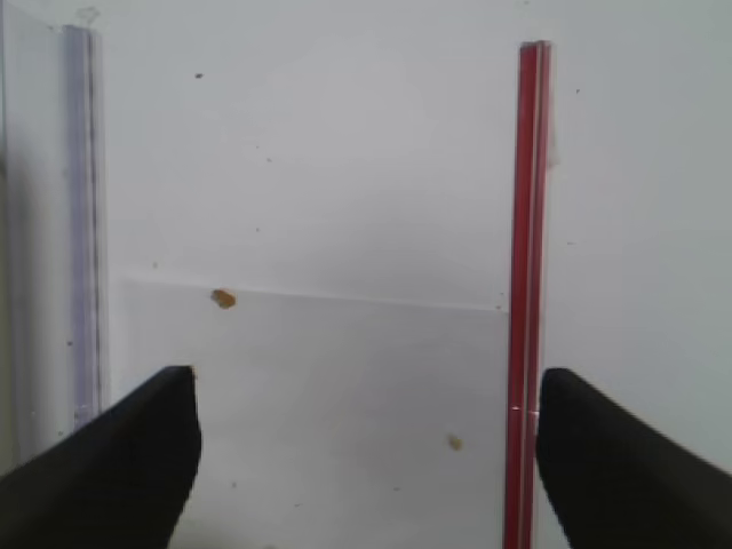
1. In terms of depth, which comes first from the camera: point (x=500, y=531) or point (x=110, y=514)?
point (x=110, y=514)
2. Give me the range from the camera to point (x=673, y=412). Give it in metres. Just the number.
0.204
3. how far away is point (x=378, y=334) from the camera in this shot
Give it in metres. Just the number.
0.208
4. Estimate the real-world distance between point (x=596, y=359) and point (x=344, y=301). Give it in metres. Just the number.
0.094
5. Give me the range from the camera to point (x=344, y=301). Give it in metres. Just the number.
0.208
